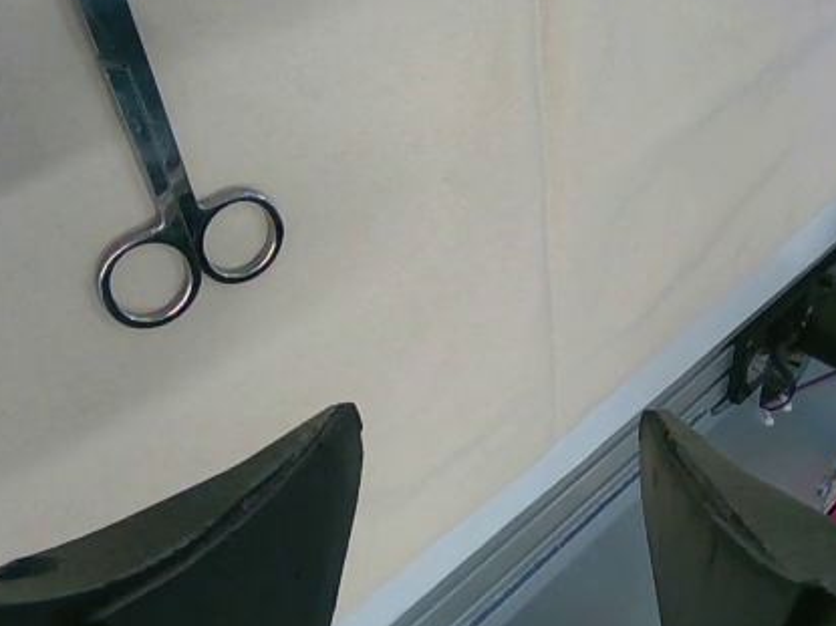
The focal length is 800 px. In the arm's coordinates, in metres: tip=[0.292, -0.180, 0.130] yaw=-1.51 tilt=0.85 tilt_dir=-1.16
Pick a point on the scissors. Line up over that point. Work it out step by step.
Scissors: at (182, 222)
Where the gripper would land: (206, 223)
Gap right in the picture ≈ -0.006 m
Gap up in the picture ≈ 0.002 m
Picture right, in the arm's axes = (cos(yaw), sin(yaw)) = (cos(-1.51), sin(-1.51)) = (0.061, -0.998)
Picture up, in the arm's axes = (-sin(yaw), cos(yaw)) = (0.998, 0.061)
Move = gap right · picture right + gap up · picture up = -0.006 · (0.061, -0.998) + 0.002 · (0.998, 0.061) = (0.002, 0.006) m
Goal = tip + move = (0.292, -0.180) + (0.002, 0.006) = (0.294, -0.174) m
Distance to move = √(0.002² + 0.006²) = 0.006 m
Lined up to begin with (within 0.02 m)? 0.006 < 0.02, so yes
